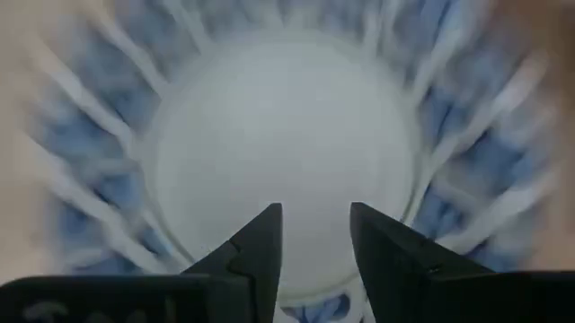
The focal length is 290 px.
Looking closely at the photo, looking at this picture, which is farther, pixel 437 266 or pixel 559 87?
pixel 559 87

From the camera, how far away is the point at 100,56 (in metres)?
0.158

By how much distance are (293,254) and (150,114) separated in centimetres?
10.2

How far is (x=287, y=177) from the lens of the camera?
0.459 ft

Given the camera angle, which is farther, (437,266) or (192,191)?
(192,191)

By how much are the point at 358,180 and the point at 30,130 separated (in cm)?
17.8

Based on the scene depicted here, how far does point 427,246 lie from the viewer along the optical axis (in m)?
0.069

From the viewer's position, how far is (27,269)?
153 millimetres

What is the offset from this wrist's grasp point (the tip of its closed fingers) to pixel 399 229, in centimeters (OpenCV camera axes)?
(2.0, 0.0, -2.9)

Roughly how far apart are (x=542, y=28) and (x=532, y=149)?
0.056m

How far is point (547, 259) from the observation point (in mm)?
124

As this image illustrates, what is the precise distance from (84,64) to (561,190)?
0.241 meters

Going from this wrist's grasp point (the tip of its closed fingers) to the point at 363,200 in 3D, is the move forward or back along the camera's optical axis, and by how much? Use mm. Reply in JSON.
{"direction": "forward", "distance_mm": 25}

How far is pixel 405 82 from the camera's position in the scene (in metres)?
0.137

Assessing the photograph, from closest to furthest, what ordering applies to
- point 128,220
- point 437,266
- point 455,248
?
point 437,266 < point 455,248 < point 128,220

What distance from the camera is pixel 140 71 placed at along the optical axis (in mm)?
154

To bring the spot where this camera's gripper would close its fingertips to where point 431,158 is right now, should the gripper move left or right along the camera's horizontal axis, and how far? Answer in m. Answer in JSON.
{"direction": "right", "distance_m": 0.055}

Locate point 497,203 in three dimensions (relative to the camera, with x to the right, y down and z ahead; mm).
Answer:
(93, 18, 128)

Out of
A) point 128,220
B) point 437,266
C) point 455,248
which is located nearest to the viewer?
point 437,266

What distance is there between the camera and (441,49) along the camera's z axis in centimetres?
13.6

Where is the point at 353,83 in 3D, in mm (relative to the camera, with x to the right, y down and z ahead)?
(32, -38, 140)

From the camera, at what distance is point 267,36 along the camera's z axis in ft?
0.480

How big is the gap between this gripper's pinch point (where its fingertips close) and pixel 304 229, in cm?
3.1

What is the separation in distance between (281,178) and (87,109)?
112 mm

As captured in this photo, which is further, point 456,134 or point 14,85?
point 14,85

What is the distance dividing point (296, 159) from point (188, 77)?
7.1 cm

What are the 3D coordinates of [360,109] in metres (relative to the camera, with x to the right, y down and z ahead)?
(0.035, -0.026, 0.138)
